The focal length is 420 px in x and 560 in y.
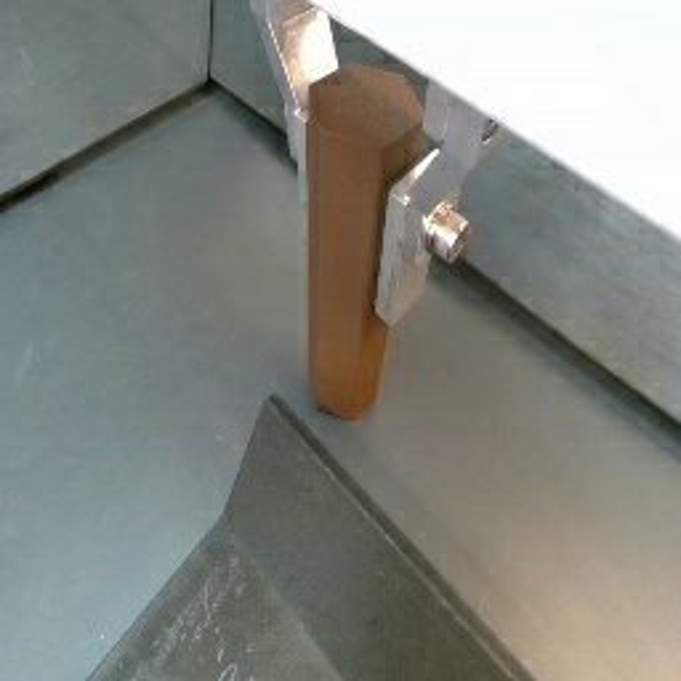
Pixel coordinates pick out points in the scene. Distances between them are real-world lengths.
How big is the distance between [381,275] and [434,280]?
0.300 ft

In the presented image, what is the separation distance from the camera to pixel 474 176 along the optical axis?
214 millimetres

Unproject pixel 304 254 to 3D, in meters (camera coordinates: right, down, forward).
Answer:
(-0.015, -0.037, 0.231)

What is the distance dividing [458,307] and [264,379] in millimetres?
103

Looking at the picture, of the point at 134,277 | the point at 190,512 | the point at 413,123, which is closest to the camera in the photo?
the point at 413,123

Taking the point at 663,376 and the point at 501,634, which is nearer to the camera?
the point at 501,634

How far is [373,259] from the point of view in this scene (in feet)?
0.467

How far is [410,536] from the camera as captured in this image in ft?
0.521

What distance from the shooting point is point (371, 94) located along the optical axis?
13.3 cm

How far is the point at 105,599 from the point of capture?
5.71 inches

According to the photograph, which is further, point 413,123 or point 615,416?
point 615,416

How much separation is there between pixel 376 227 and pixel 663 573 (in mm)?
145

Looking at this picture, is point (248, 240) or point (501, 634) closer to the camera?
point (501, 634)

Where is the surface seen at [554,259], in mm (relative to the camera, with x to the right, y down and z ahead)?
(105, -30, 196)

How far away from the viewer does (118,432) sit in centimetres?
17.6

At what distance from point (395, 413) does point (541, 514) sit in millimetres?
65

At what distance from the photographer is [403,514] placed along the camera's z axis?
163 millimetres

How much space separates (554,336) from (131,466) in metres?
0.202

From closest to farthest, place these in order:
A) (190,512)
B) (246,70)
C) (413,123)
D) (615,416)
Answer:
(413,123), (190,512), (615,416), (246,70)

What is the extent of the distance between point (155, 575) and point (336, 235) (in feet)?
0.368

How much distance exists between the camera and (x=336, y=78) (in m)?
0.137

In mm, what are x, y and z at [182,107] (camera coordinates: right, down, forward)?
(-109, -129, 301)

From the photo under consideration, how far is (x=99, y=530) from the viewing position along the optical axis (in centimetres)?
15.6
